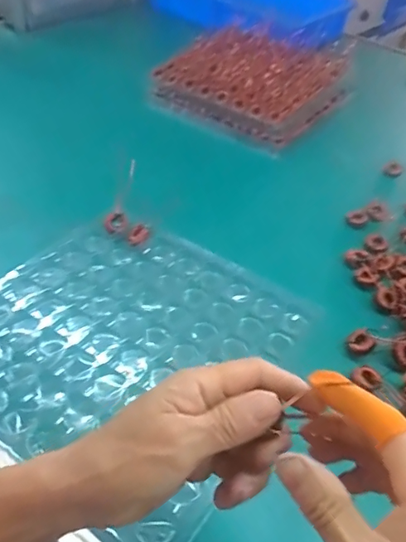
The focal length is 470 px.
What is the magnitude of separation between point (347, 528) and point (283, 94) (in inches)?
26.78

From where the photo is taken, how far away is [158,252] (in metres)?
0.538

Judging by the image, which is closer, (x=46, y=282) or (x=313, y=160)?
(x=46, y=282)

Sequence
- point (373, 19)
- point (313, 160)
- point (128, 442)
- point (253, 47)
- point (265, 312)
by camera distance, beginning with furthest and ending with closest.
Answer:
point (373, 19) > point (253, 47) > point (313, 160) > point (265, 312) > point (128, 442)

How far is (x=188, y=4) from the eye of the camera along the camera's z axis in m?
1.099

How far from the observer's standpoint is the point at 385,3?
1.525 metres

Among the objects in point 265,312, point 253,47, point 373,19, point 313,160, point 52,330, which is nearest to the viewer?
point 52,330

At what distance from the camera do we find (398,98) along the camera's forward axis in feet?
2.988

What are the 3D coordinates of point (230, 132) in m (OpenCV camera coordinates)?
(0.045, -0.226, 0.763)

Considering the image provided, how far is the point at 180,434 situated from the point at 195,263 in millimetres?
304

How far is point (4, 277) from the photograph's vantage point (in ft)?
1.534

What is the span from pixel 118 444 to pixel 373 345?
0.994 ft

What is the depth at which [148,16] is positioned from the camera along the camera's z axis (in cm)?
107.2

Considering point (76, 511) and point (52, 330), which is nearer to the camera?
point (76, 511)

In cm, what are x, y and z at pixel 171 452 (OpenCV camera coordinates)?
(-1.6, 8.9, 23.0)

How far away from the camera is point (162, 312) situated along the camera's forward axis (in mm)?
477

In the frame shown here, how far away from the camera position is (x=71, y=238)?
53.1cm

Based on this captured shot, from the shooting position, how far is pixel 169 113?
795 mm

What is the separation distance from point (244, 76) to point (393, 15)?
1.110m

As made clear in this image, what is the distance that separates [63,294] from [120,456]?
0.270 meters

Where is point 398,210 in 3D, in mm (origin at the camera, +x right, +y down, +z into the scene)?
(265, -82, 635)

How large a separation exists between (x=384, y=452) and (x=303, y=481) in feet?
0.132

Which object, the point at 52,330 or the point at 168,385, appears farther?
the point at 52,330
